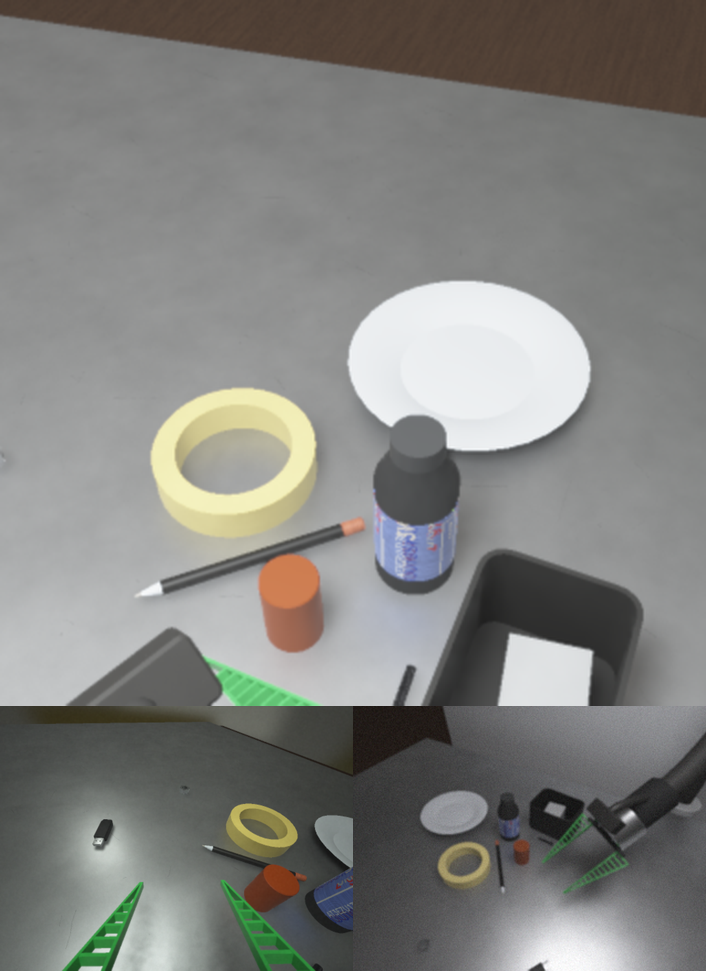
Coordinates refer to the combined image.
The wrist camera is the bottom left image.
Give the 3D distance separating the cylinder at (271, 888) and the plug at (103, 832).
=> 217 mm
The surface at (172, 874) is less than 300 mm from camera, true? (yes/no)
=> yes
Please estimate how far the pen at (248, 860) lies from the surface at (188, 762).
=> 354 mm
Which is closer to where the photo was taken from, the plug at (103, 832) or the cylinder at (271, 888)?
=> the cylinder
